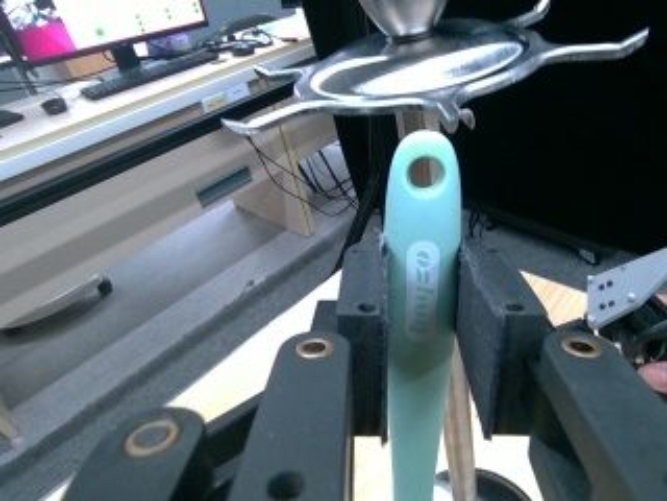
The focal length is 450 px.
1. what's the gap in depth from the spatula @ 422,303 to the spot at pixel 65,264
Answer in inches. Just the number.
50.7
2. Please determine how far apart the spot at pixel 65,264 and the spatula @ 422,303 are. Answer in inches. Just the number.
59.7
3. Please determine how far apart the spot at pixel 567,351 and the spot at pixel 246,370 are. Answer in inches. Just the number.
22.3
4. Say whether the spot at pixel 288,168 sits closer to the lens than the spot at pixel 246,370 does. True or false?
false
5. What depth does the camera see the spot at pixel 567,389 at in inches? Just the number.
2.3
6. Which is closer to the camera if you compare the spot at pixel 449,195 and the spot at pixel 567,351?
spot at pixel 567,351
